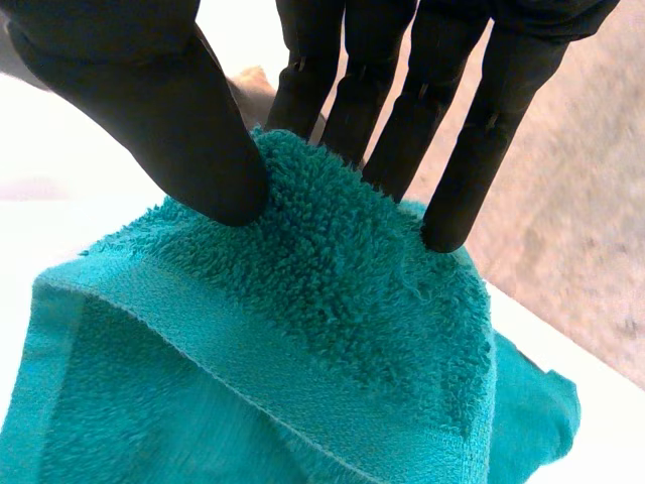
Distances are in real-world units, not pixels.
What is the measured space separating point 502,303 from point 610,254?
0.580ft

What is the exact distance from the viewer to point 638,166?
0.570 m

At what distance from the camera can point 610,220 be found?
0.600m

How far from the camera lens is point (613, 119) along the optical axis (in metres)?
0.581

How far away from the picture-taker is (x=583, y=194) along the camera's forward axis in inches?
24.40

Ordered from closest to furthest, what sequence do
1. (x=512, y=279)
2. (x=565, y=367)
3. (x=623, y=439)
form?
(x=623, y=439), (x=565, y=367), (x=512, y=279)

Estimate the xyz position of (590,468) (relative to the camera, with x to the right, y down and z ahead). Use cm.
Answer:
(28.7, 24.3, 41.6)

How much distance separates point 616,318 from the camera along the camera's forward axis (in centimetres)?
60.9

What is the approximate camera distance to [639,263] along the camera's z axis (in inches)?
22.92

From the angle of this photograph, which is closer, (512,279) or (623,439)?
(623,439)

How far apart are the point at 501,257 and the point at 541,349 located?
0.177m

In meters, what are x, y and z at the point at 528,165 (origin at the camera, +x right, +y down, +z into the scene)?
(0.355, -0.123, 0.668)

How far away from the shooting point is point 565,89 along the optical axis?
0.616m

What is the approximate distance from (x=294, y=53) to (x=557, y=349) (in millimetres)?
662

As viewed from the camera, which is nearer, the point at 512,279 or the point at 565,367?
the point at 565,367

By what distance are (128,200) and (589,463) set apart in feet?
2.094

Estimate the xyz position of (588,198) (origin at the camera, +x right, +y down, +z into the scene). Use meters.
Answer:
(0.421, -0.063, 0.615)

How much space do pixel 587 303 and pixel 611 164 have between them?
0.219 m

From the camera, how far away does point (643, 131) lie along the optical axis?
1.836ft

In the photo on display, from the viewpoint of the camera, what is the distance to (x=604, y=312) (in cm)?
61.9

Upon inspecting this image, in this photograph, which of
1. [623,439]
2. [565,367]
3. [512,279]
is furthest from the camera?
[512,279]

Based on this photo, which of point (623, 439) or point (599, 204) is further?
point (599, 204)
